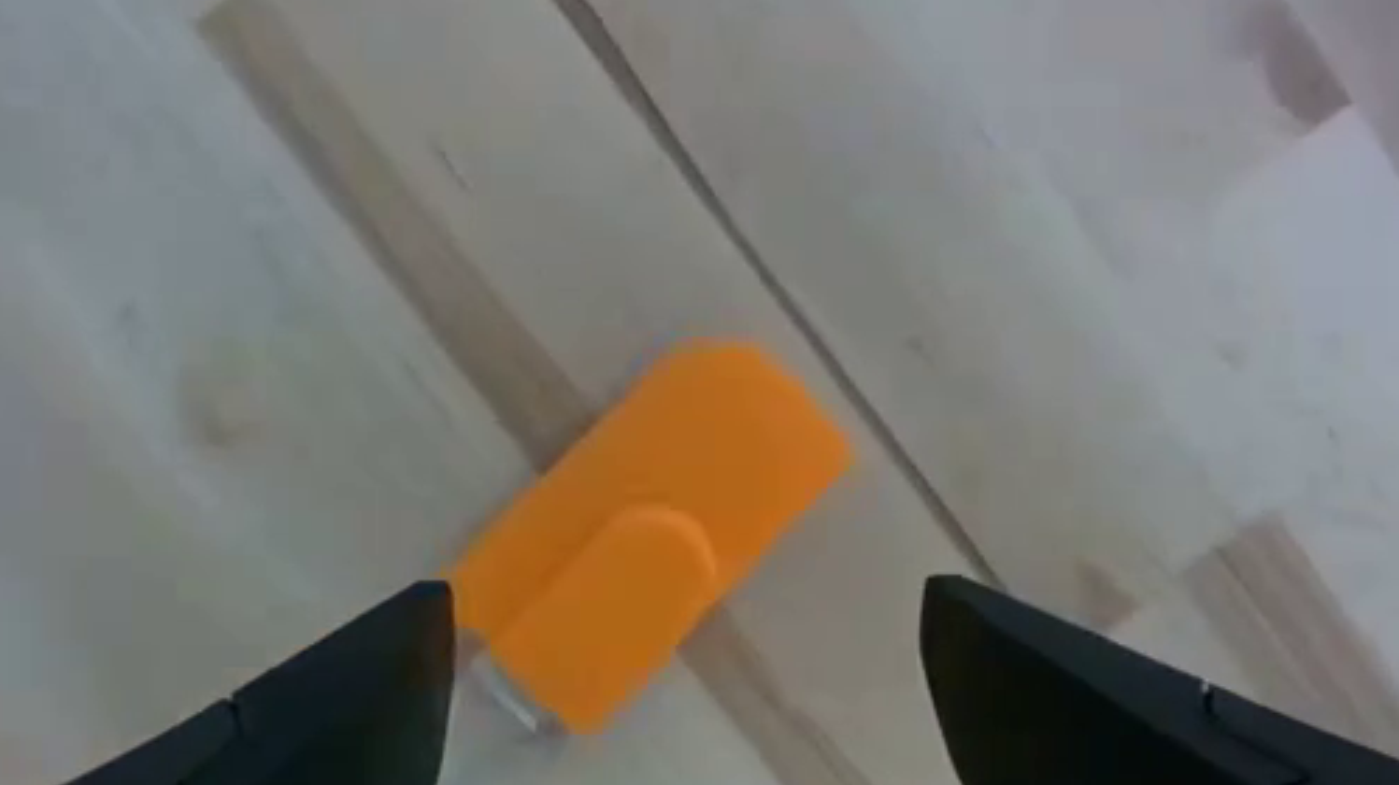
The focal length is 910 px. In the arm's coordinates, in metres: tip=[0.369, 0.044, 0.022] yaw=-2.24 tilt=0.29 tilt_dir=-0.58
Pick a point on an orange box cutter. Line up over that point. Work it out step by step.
Orange box cutter: pixel (629, 542)
Where the gripper would land: (698, 586)
Error right in the picture ≈ -0.010 m
Error up in the picture ≈ 0.006 m
Picture right, in the arm's axes = (cos(yaw), sin(yaw)) = (cos(-2.24), sin(-2.24)) = (-0.620, -0.784)
Picture up, in the arm's axes = (-sin(yaw), cos(yaw)) = (0.784, -0.620)
Move = error right * picture right + error up * picture up = -0.010 * (-0.620, -0.784) + 0.006 * (0.784, -0.620) = (0.011, 0.004) m
Goal = tip + move = (0.369, 0.044) + (0.011, 0.004) = (0.380, 0.048) m
Distance to move = sqrt(0.011^2 + 0.004^2) = 0.012 m
Lined up to begin with (within 0.02 m)? 0.012 < 0.02, so yes
